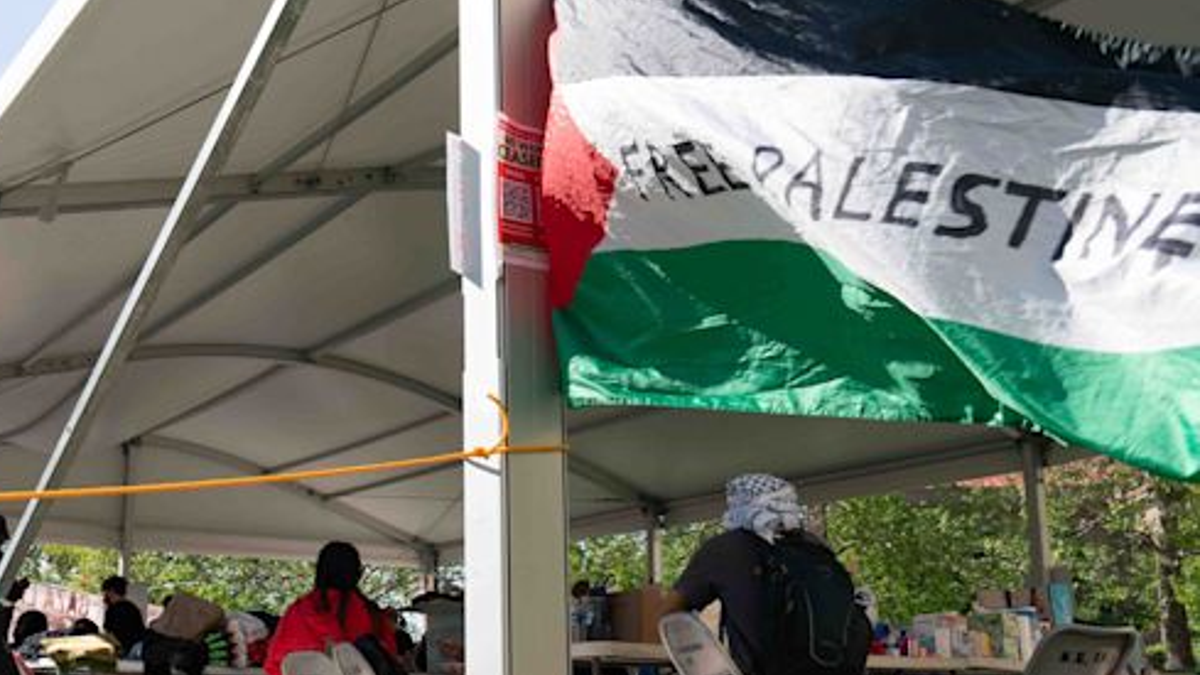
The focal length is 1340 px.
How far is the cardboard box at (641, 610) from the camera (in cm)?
654.3
